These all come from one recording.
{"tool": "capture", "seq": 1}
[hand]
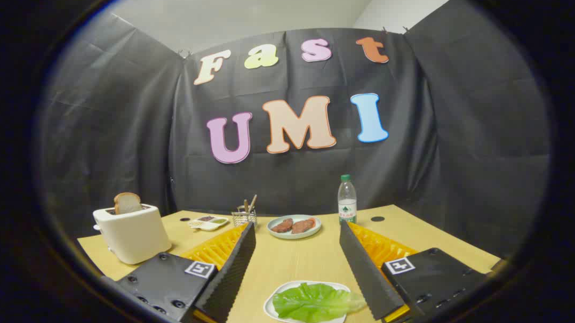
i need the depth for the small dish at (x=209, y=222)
70.3 cm.
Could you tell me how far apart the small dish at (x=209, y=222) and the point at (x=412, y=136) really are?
115.9 cm.
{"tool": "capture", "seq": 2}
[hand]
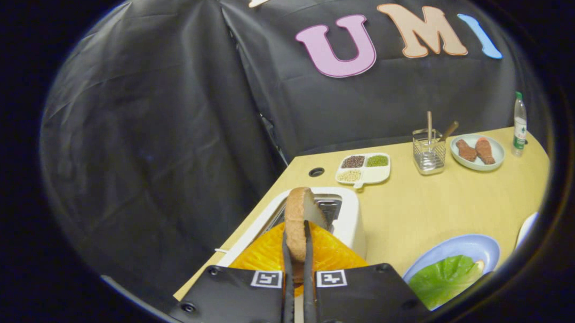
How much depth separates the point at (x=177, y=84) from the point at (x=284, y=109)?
32.6 cm.
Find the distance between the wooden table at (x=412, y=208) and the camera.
29.6 cm.
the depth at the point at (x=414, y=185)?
35.6 cm.
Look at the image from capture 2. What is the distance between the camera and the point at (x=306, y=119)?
80.8 cm.
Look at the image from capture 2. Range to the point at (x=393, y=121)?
63.9 cm.
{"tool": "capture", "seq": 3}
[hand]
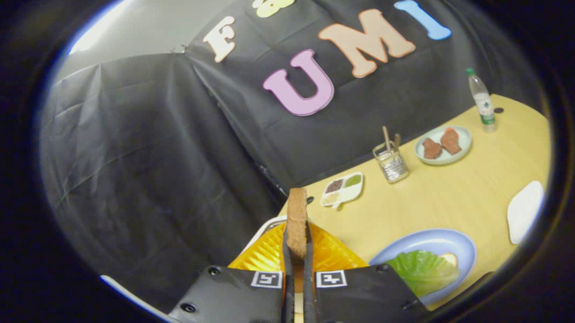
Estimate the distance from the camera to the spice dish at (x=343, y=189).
59.7 cm.
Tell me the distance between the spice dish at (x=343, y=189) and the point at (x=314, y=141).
37.8 cm.
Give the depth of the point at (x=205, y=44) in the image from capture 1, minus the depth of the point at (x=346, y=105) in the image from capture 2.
39.3 cm.
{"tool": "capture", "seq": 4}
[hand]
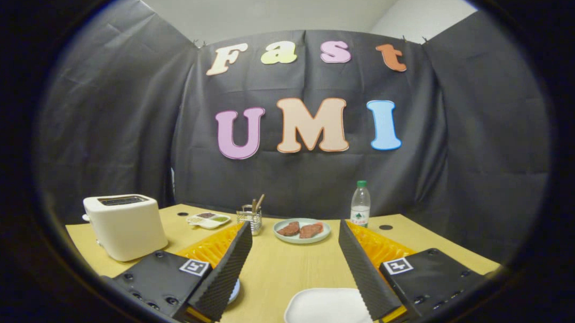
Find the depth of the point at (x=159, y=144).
86.5 cm.
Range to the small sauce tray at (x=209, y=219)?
67.0 cm.
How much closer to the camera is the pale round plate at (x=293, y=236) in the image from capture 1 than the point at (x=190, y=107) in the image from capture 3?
25.9 cm.
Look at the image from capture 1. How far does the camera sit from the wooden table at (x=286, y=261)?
41.9 cm.
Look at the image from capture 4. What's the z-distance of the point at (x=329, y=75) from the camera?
89.9 cm.
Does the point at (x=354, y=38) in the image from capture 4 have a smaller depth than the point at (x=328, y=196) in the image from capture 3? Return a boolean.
False
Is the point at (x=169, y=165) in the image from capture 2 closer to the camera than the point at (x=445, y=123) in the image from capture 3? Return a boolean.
True
